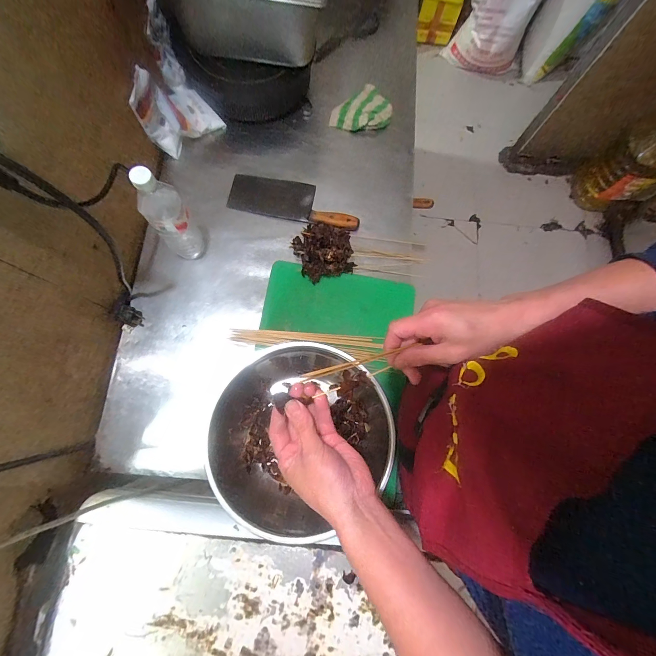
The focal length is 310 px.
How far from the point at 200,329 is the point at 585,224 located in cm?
200.6

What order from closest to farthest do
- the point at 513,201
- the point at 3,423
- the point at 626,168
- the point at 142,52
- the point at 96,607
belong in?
the point at 3,423 → the point at 96,607 → the point at 142,52 → the point at 626,168 → the point at 513,201

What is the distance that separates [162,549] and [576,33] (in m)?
2.659

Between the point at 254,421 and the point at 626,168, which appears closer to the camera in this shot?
the point at 254,421

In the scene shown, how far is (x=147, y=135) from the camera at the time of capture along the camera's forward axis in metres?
0.685

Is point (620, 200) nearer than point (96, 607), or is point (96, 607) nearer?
point (96, 607)

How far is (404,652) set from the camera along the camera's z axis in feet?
0.930

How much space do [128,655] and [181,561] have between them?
14.0 centimetres

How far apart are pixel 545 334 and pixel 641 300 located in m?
0.134

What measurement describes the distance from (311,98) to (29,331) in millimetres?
779

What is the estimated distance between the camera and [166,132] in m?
0.706

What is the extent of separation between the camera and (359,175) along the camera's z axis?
77.2 centimetres

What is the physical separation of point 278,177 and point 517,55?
1.851 metres

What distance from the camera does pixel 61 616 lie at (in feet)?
1.557

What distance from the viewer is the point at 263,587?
0.499 m

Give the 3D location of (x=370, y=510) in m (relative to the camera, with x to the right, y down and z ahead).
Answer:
(0.045, 0.192, 0.326)

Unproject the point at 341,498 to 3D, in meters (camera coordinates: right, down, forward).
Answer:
(0.014, 0.174, 0.318)

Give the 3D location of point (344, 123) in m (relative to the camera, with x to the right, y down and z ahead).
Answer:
(0.042, -0.516, 0.783)

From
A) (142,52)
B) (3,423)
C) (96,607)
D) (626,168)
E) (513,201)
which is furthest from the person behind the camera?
(513,201)

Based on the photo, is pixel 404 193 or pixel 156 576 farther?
pixel 404 193

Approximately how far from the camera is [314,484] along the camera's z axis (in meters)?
0.326

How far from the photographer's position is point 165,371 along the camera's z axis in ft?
2.105

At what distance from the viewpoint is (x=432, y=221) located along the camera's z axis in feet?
5.469
